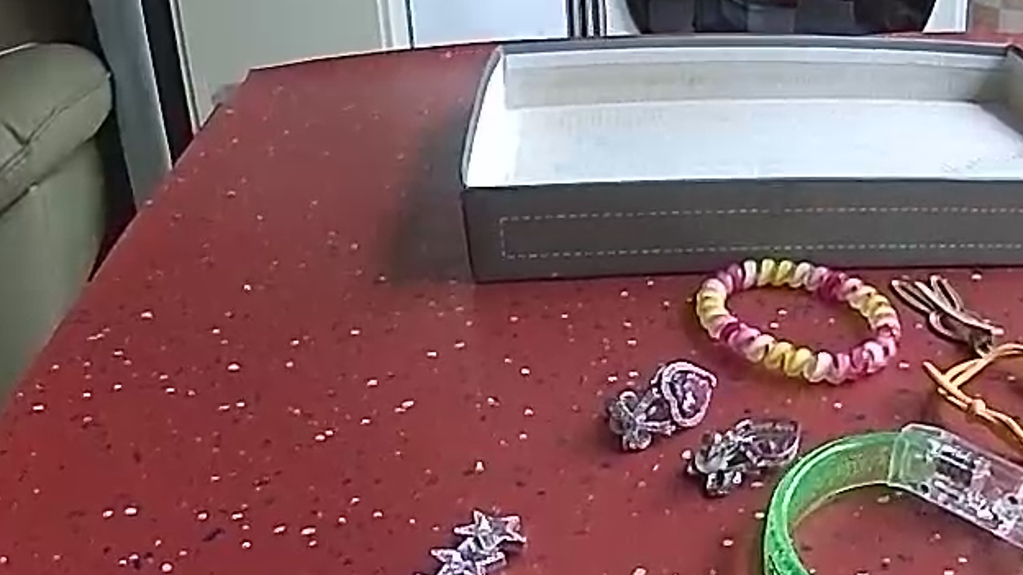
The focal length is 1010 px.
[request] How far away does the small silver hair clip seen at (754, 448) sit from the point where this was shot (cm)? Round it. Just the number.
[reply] 26
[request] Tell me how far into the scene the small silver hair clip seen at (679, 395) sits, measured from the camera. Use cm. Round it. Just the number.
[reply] 28
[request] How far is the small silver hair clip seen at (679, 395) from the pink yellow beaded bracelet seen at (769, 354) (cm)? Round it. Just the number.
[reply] 4
